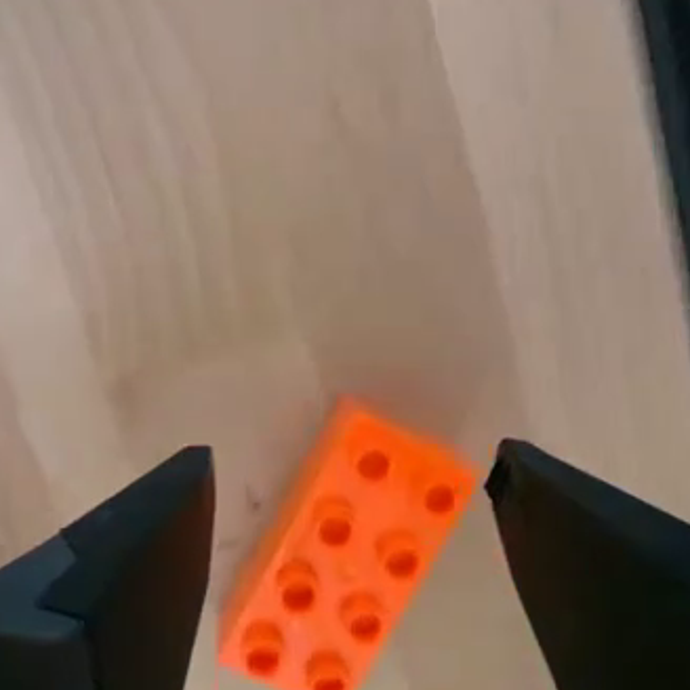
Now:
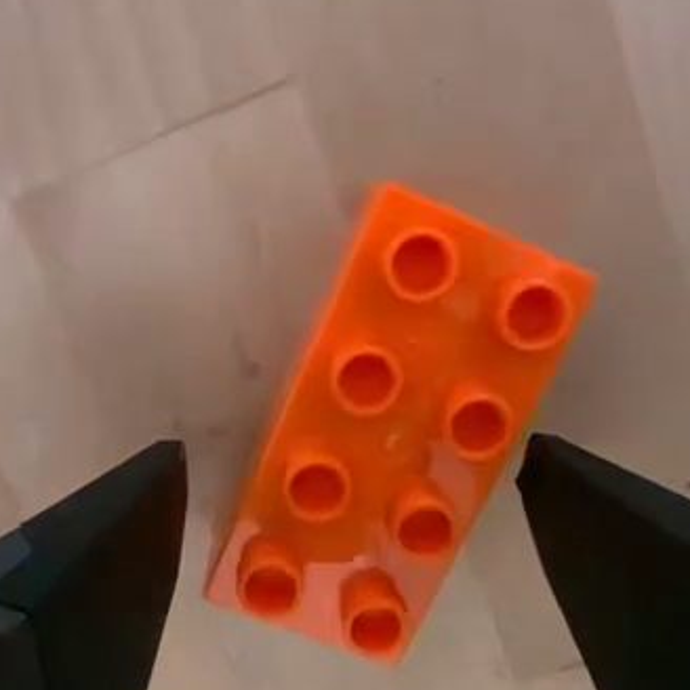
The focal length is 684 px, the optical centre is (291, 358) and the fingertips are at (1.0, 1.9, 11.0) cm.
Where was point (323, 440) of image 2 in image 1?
[306, 567]
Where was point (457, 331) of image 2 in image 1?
[394, 505]
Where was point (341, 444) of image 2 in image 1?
[317, 571]
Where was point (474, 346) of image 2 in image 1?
[403, 515]
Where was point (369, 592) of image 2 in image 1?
[326, 666]
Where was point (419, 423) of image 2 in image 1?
[367, 561]
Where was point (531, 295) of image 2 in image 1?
[438, 488]
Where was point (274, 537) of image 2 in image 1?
[268, 625]
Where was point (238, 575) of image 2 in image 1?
[242, 647]
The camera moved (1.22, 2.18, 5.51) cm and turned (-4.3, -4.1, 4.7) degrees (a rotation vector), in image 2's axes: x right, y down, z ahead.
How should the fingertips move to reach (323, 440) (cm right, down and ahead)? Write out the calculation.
Same point in image 1: (306, 567)
Lens distortion: small
Corrected for the turn = (306, 567) rotated by (4.3, 4.1, -4.7) degrees = (369, 509)
Parallax in y = 509 - 440 = 69 px
Pixels from centre = 509 - 358 = 151 px
Depth = (focal length × move down - pixels from centre × move ahead) / parallax = (684 × 2.18 - 151 × 5.51) / 69 = (1491.12 - 832.01) / 69 = 659.11 / 69 = 9.6 cm
Right of the camera = (x - centre x) × depth / focal length = (323 - 291) × 9.6 / 684 = 0.4 cm
Down from the camera = (y - centre y) × depth / focal length = (440 - 358) × 9.6 / 684 = 1.2 cm
From the fingertips = (right, down, depth) - fingertips = (0.4, 1.2, 9.6) - (1.0, 1.9, 11.0) = (-0.6, -0.7, -1.4) cm
Between the fingers? maybe
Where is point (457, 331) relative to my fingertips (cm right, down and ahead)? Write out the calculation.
Same point in image 1: (394, 505)
Lens distortion: small
Corrected for the turn = (394, 505) rotated by (4.3, 4.1, -4.7) degrees = (453, 443)
Parallax in y = 443 - 331 = 112 px
Pixels from centre = 443 - 358 = 85 px
Depth = (focal length × move down - pixels from centre × move ahead) / parallax = (684 × 2.18 - 85 × 5.51) / 112 = (1491.12 - 468.35) / 112 = 1022.77 / 112 = 9.1 cm
Right of the camera = (x - centre x) × depth / focal length = (457 - 291) × 9.1 / 684 = 2.2 cm
Down from the camera = (y - centre y) × depth / focal length = (331 - 358) × 9.1 / 684 = -0.4 cm
From the fingertips = (right, down, depth) - fingertips = (2.2, -0.4, 9.1) - (1.0, 1.9, 11.0) = (1.2, -2.3, -1.9) cm
Between the fingers? no
